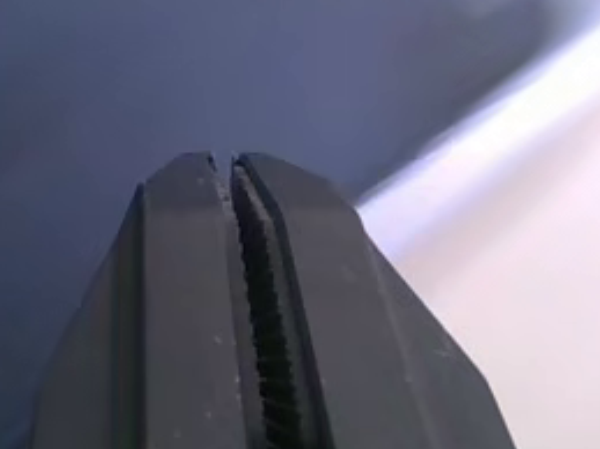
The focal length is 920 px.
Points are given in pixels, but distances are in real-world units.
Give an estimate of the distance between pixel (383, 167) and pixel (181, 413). About 7.7 cm.
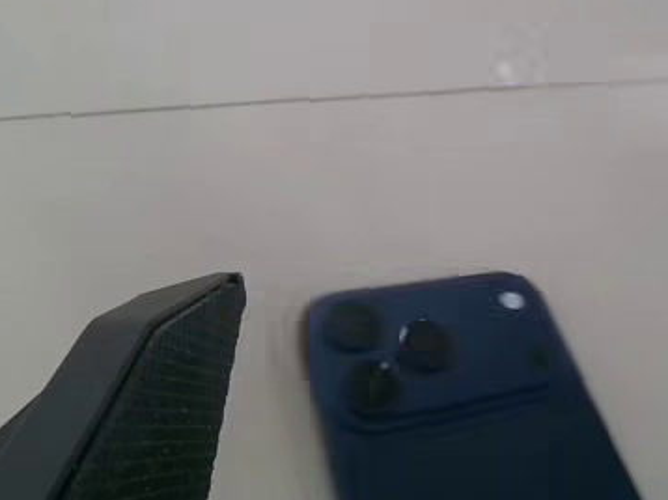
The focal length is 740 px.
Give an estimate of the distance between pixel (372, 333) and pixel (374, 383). About 1.6 cm.
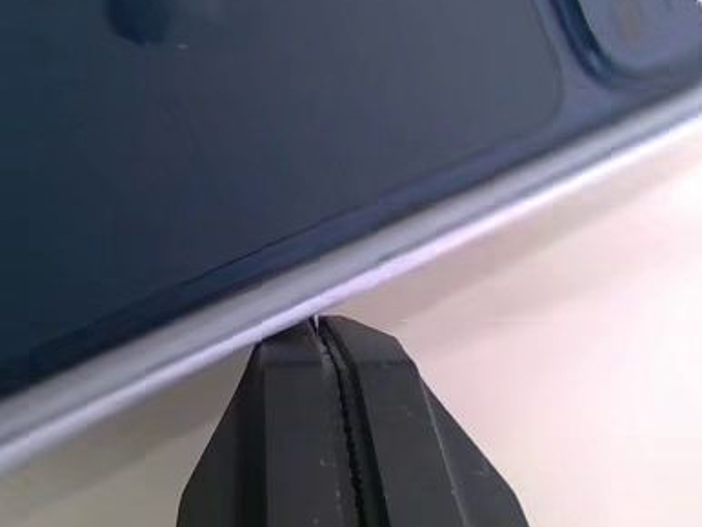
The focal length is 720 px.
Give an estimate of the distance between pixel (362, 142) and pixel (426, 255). About 1.9 cm.
